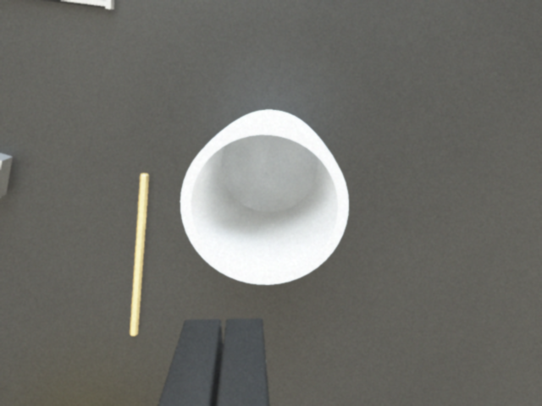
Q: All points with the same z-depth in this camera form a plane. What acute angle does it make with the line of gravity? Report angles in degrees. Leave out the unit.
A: 74
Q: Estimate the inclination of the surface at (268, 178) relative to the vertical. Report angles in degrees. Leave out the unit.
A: 90
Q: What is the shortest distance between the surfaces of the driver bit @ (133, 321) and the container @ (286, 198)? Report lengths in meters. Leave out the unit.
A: 0.025
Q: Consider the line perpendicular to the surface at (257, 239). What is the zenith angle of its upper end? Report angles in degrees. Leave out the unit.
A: 87
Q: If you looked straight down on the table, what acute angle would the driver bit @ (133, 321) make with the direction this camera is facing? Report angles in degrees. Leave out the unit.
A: 4
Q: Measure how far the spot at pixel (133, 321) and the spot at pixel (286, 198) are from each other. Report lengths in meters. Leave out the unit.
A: 0.082
